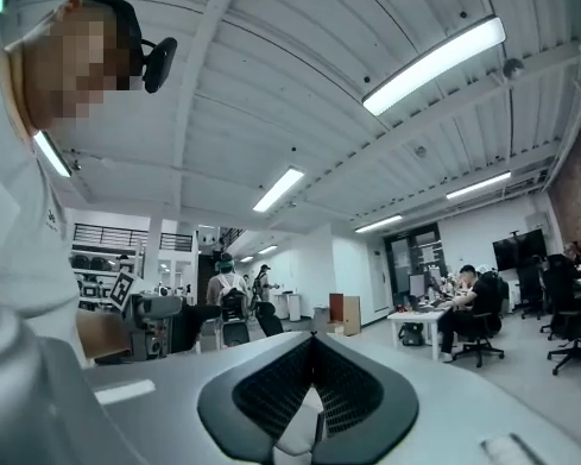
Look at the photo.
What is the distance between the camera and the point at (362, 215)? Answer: Roughly 443.1 centimetres.
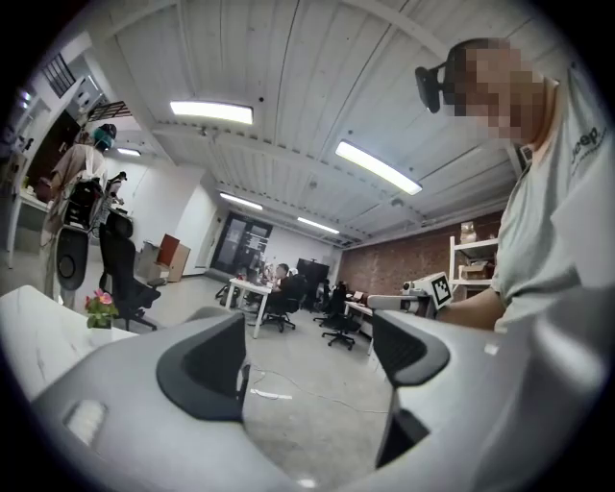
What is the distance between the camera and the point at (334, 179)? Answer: Roughly 220.3 centimetres.
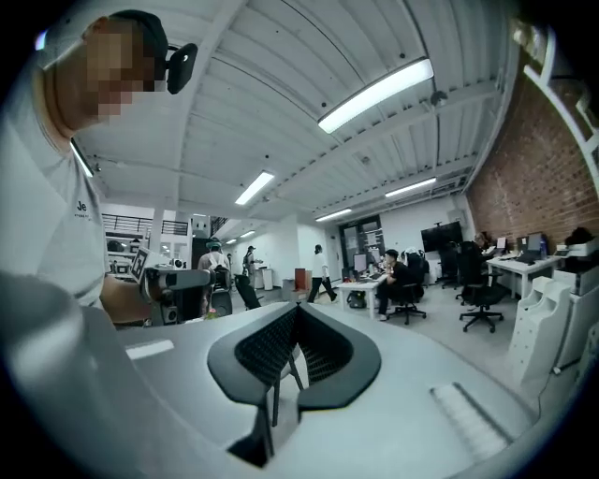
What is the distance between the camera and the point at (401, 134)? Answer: Roughly 167.3 centimetres.
